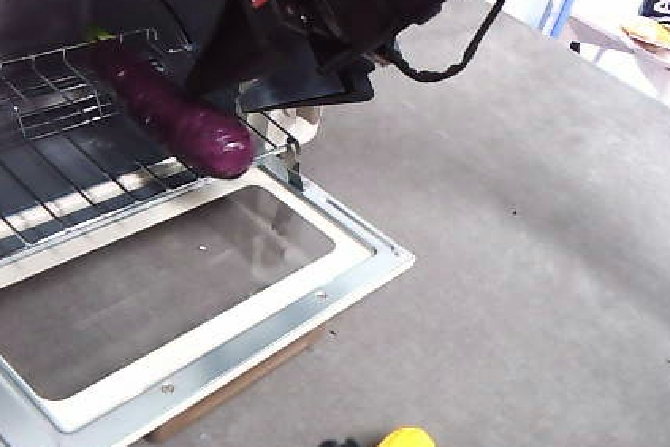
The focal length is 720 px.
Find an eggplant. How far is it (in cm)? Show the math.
Location: (201, 135)
Opposite edges: (152, 135), (180, 91)
Apparent size = sqrt((180 - 152)^2 + (135 - 91)^2) = 52 px
Actual size: about 3.3 cm
Depth = focal length * actual size / apparent size = 720 * 3.3 / 52 = 45.7 cm
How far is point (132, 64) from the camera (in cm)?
48.5
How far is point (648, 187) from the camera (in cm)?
73.4
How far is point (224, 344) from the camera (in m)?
0.412
